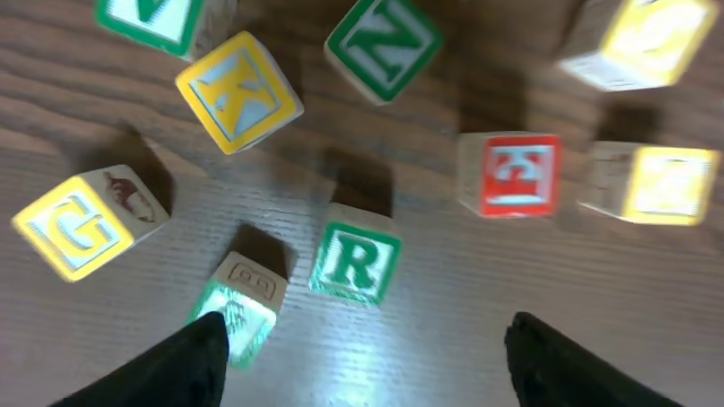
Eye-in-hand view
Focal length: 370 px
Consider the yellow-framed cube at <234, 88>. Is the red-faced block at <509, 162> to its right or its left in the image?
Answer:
Right
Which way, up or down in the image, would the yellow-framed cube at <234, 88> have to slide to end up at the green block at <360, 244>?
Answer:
Down
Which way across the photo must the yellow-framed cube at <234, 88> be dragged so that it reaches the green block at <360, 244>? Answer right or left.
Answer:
Right
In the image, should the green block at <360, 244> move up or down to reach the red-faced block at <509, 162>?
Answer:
Up
